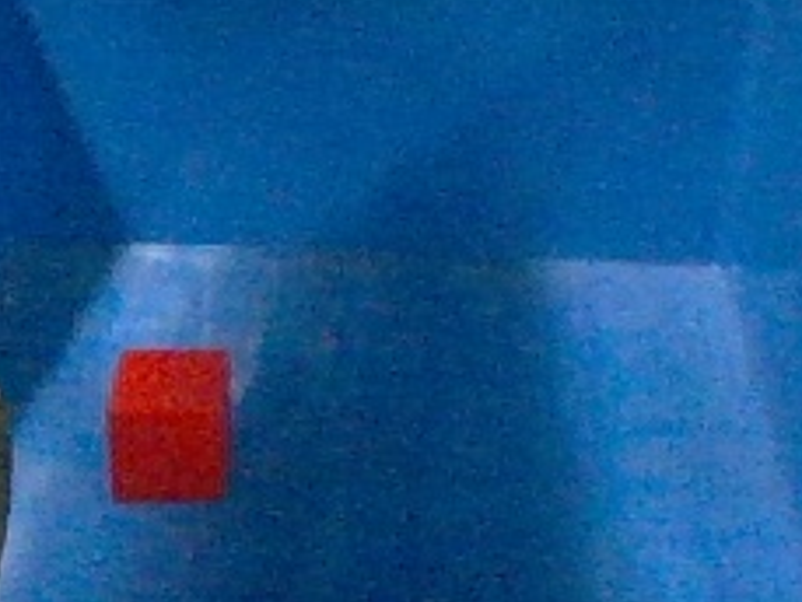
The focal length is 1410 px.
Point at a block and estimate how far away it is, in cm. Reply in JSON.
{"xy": [169, 428], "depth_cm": 43.5}
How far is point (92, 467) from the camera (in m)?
0.46
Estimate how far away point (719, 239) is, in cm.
59.8
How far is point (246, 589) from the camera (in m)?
0.41
